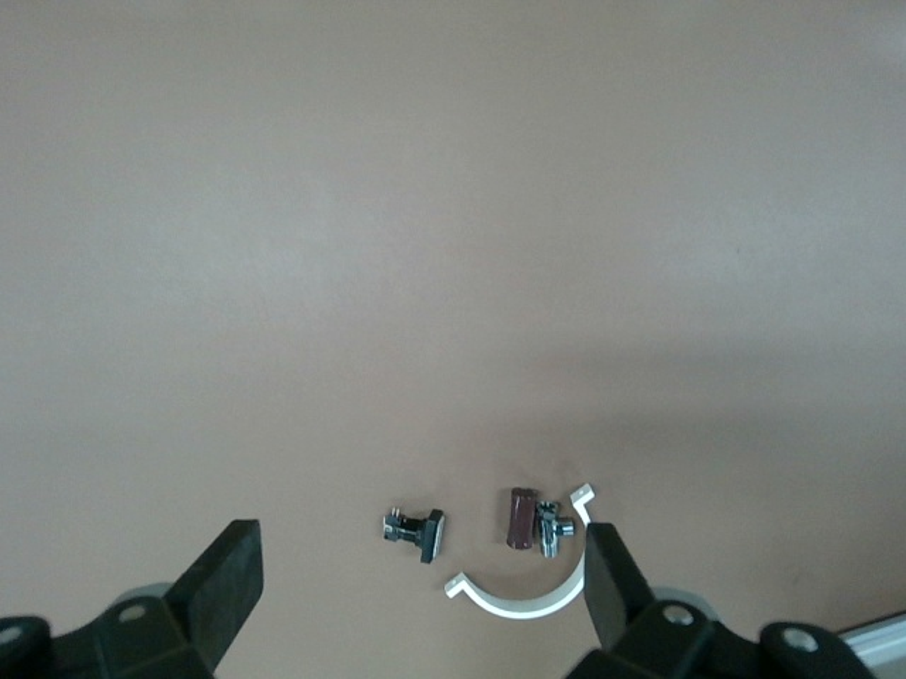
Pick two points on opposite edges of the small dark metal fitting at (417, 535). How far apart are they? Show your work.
Real span ≈ 6.4 cm
Opposite edges: (383, 534), (440, 536)
Apparent span = √((440 − 383)² + (536 − 534)²) = 57 px
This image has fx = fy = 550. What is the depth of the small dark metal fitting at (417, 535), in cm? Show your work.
Depth = focal length × real span / apparent span = 550 × 6.4 / 57 = 61.8 cm
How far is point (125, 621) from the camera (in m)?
0.10
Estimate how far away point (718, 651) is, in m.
0.10
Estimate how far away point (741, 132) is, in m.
0.58
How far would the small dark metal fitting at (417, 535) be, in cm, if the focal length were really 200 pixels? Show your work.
Depth = focal length × real span / apparent span = 200 × 6.4 / 57 = 22.5 cm
